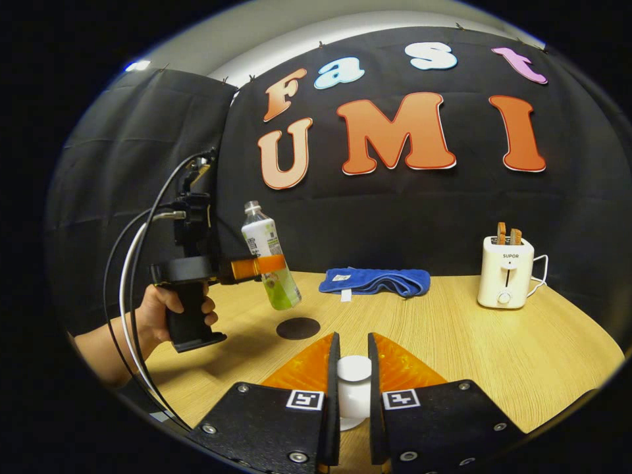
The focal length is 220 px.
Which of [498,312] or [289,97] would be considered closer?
[498,312]

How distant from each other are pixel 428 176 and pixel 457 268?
337 mm

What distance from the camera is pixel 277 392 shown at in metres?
0.067

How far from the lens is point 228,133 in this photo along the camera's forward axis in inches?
40.15

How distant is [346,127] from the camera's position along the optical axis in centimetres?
64.8

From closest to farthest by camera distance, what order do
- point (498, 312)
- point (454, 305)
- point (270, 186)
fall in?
point (498, 312) < point (454, 305) < point (270, 186)

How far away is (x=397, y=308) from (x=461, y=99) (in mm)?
737

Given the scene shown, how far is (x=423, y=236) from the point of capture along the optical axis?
22.81 inches

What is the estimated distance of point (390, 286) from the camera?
55.1cm

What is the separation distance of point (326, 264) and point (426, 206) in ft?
1.424

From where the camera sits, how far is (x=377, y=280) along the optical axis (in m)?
0.572

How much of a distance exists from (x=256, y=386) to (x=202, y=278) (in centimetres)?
19.1

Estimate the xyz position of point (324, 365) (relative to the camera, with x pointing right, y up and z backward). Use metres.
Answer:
(0.001, -0.083, -0.100)

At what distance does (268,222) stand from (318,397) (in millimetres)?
313

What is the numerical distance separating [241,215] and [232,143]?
1.578ft

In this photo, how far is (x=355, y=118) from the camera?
0.623m

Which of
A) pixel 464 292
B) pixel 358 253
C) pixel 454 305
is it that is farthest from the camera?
pixel 358 253

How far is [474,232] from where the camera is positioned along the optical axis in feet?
1.585

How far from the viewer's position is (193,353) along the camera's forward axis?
1.019 feet

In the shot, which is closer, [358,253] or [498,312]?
[498,312]

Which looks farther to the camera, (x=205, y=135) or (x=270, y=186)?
(x=205, y=135)

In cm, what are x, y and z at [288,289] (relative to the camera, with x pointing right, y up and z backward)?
(-5.3, -10.7, -36.8)

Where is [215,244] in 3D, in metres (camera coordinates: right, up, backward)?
(-0.554, -0.042, -1.057)
